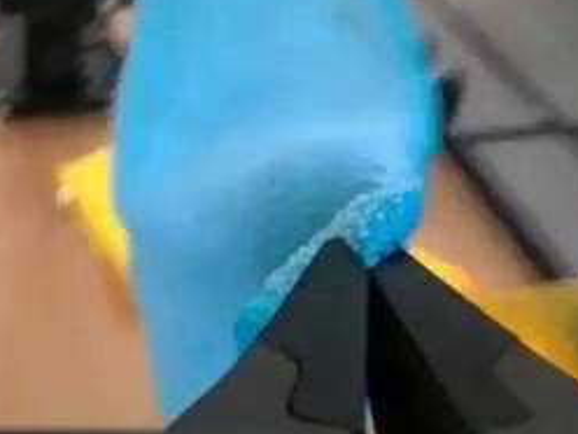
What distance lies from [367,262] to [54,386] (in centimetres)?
43.3

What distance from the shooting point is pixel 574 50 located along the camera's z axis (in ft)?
9.983

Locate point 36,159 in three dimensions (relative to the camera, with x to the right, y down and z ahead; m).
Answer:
(-0.222, -0.050, 0.657)

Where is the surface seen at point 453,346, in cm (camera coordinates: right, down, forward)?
(1.6, 1.3, 7.6)

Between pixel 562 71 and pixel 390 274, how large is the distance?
3.065m

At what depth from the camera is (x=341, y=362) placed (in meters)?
0.072

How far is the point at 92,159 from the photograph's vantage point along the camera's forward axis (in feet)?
2.099

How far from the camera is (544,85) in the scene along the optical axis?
9.220 feet

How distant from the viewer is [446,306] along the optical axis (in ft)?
0.275

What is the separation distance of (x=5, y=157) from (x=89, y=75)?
0.113 metres

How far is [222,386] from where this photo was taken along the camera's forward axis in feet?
0.228

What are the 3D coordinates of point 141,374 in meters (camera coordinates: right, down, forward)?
(-0.098, 0.103, 0.508)

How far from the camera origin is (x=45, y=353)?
509 mm

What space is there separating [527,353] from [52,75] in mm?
678

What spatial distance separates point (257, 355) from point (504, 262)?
0.602 metres

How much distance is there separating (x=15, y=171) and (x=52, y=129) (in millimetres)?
69

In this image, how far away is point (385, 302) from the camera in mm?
90

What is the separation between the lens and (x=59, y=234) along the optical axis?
0.593m
